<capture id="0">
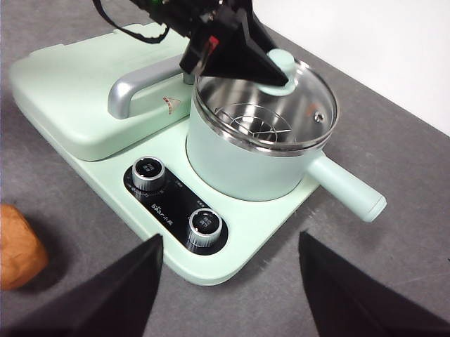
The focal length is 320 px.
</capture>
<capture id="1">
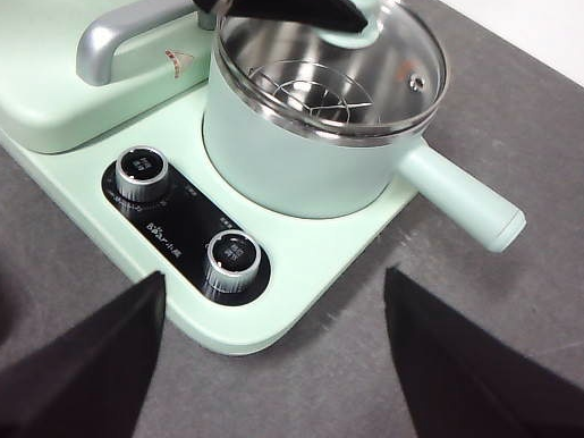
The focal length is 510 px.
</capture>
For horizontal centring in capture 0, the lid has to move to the left.
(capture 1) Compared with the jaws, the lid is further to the right in the image.
